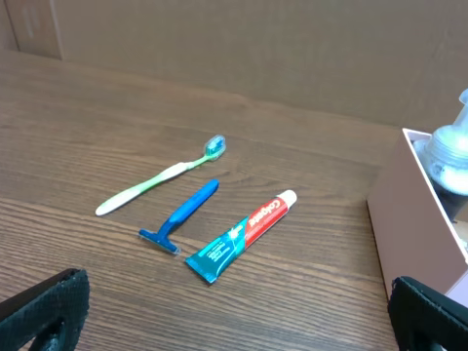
Q: What's the fingertip-to-target distance if the target is the toothbrush at (215, 144)?
A: 331 millimeters.
